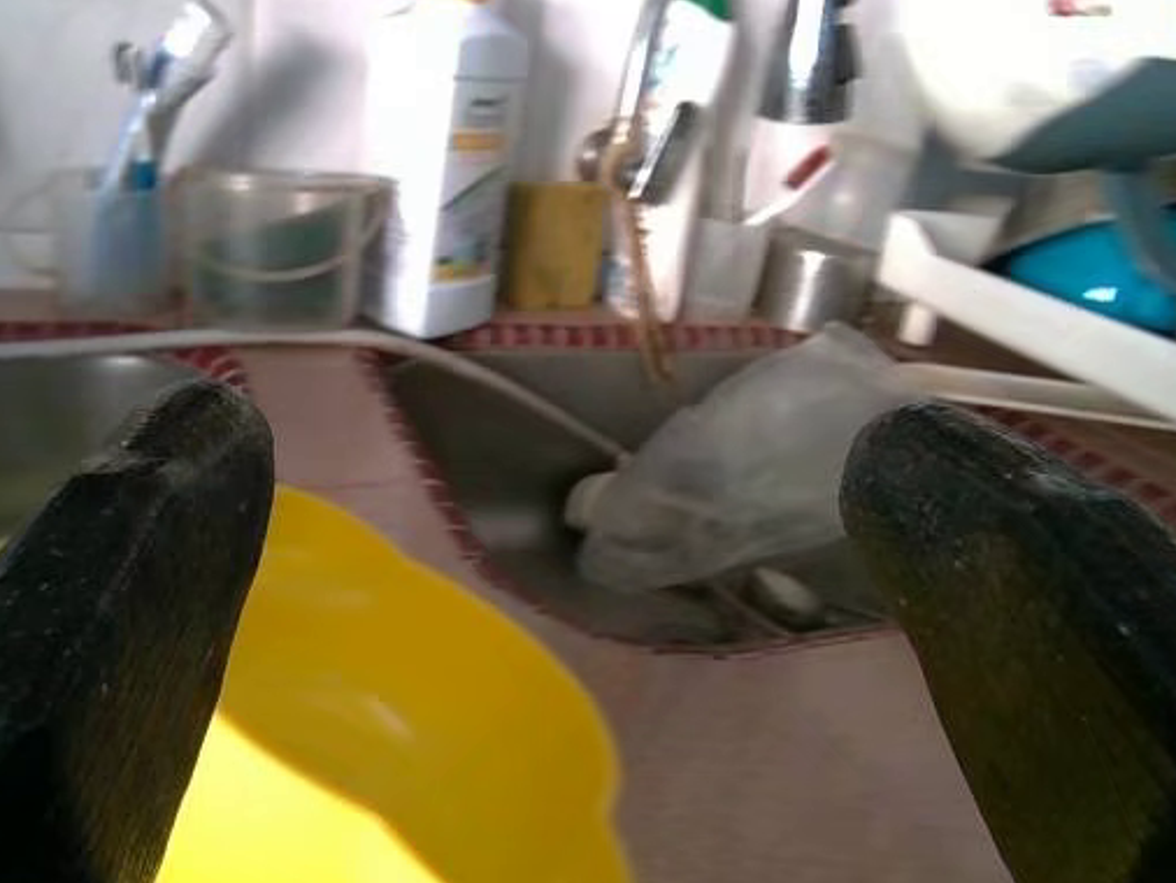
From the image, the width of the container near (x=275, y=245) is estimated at 10 centimetres.
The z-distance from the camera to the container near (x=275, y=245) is 52 centimetres.
